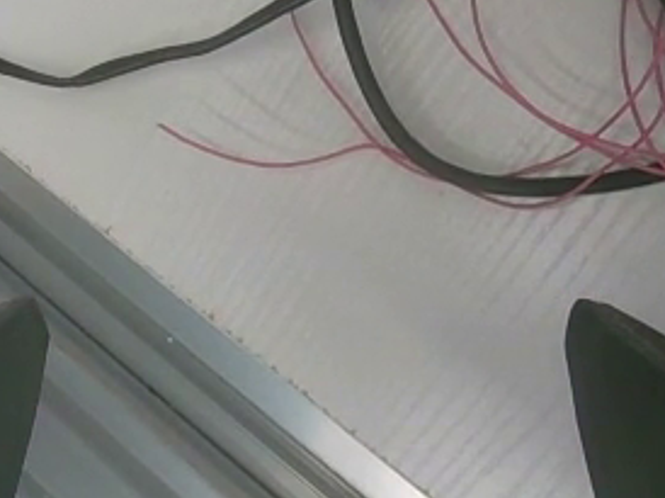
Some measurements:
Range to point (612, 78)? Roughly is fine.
Somewhere near 25 centimetres.
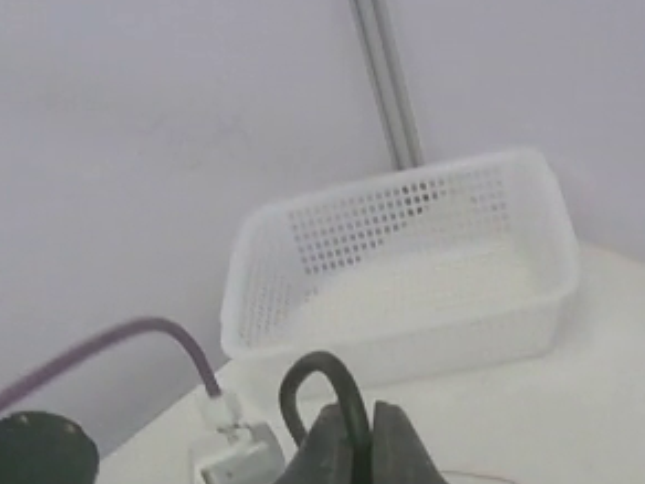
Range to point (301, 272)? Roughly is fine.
Somewhere near 104 centimetres.
